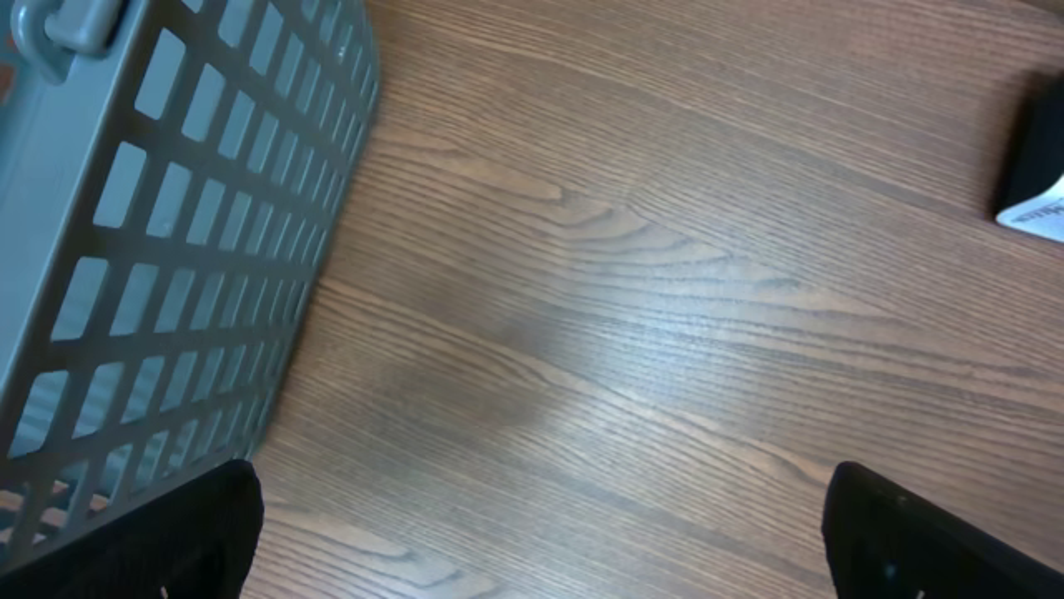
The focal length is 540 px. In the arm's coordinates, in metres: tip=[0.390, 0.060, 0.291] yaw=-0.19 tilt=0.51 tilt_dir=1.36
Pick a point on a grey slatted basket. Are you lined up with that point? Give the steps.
Grey slatted basket: at (183, 155)
Spot straight below the gripper: (527, 370)
Gap right in the picture ≈ -0.121 m
Gap up in the picture ≈ 0.088 m
Picture right, in the arm's axes = (cos(yaw), sin(yaw)) = (cos(-0.19), sin(-0.19)) = (0.982, -0.189)
Picture up, in the arm's axes = (-sin(yaw), cos(yaw)) = (0.189, 0.982)
Move = gap right * picture right + gap up * picture up = -0.121 * (0.982, -0.189) + 0.088 * (0.189, 0.982) = (-0.102, 0.109) m
New position = tip + move = (0.390, 0.060) + (-0.102, 0.109) = (0.288, 0.169) m
Distance to move = sqrt((-0.102)^2 + 0.109^2) = 0.149 m
Lined up (within 0.02 m)? 0.149 >= 0.02, so no
